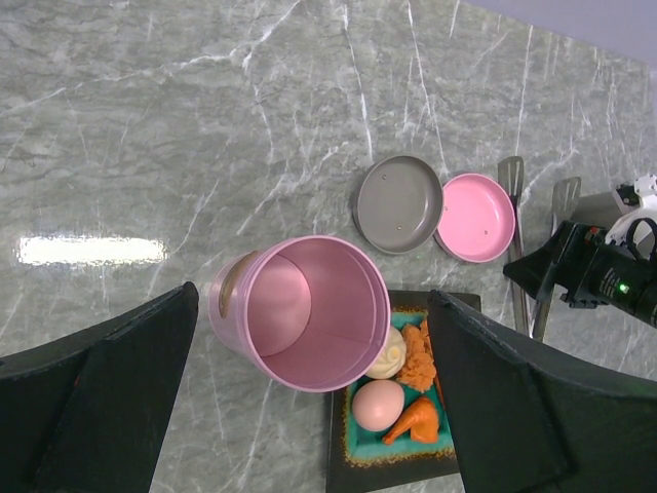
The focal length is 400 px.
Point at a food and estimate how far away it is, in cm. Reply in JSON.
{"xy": [377, 406], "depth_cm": 39.9}
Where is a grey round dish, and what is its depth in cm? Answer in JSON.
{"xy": [397, 197], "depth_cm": 47.0}
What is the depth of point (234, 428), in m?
0.386
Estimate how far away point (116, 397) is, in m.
0.094
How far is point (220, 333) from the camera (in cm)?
35.2
